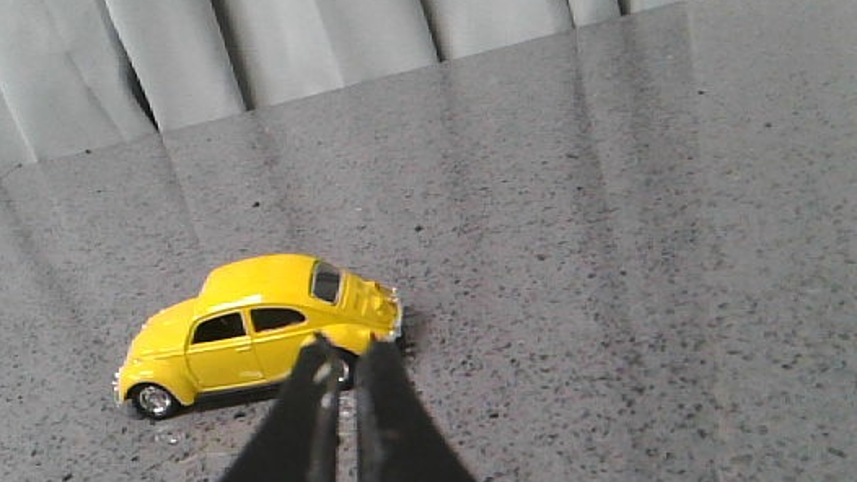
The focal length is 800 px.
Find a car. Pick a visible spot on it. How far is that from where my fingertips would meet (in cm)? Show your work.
Where the fingertips would meet: at (346, 398), depth ≈ 11.7 cm
Car: at (235, 337), depth ≈ 28.6 cm
Forward = object depth − fingertip depth = 28.6 − 11.7 = 16.9 cm
Right of the fingertips ≈ -3.9 cm
Down from the fingertips ≈ 2.4 cm
Total distance = √(forward² + right² + down²) = √(16.9² + (-3.9)² + 2.4²) = 17.5 cm
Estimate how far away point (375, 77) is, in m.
0.653
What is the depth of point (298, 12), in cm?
64.1
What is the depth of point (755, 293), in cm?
27.1
